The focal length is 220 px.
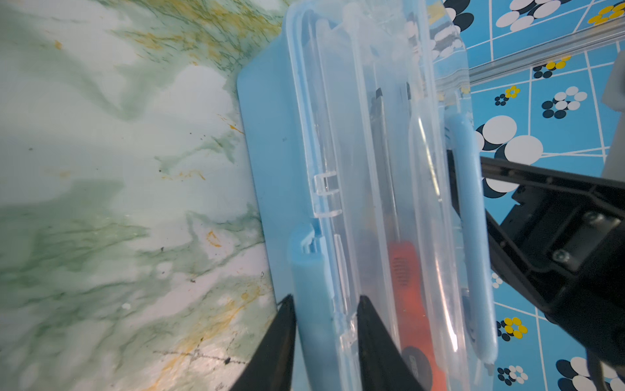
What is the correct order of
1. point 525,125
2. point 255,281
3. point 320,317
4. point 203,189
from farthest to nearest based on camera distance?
point 525,125 > point 255,281 > point 203,189 > point 320,317

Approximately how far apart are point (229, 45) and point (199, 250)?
13.3 cm

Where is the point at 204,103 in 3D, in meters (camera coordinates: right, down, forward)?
(-0.070, -0.056, 0.144)

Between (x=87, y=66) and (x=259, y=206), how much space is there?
0.11 m

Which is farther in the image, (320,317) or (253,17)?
(253,17)

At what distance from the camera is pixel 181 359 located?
0.445ft

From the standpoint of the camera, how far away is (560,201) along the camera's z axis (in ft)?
0.36

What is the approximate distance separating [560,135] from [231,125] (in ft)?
2.49

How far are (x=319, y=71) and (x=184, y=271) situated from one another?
5.00 inches

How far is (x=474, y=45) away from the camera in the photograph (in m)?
0.52

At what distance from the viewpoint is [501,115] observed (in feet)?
1.91

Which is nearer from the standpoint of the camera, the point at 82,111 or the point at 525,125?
the point at 82,111

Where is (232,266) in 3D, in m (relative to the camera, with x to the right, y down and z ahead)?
(-0.054, 0.044, 0.157)

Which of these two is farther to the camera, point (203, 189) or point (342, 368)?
point (203, 189)

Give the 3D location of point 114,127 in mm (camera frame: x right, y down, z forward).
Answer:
(-98, -32, 114)

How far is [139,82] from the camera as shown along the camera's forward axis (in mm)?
121

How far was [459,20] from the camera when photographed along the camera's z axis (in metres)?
0.46

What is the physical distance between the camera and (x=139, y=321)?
0.401ft

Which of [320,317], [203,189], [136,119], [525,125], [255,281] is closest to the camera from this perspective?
[320,317]

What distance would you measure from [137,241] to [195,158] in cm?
5.1

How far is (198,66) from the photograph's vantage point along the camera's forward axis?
5.60 inches

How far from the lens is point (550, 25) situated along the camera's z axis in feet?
1.47

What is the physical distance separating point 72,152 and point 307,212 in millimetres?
108
